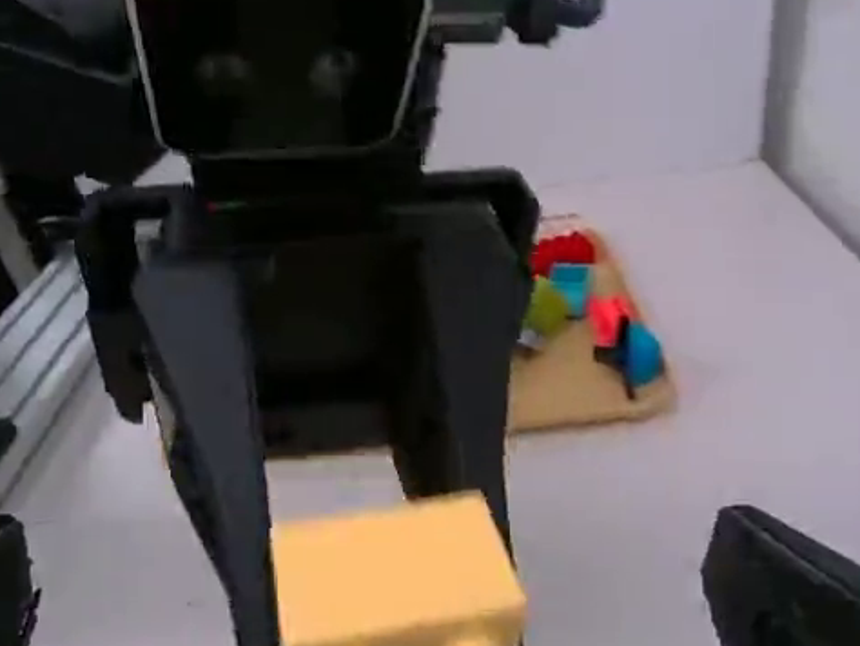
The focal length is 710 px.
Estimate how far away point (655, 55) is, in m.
0.725
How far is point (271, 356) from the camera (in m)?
0.159
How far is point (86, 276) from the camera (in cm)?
14.8
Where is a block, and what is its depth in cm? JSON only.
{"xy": [400, 590], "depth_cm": 9.1}
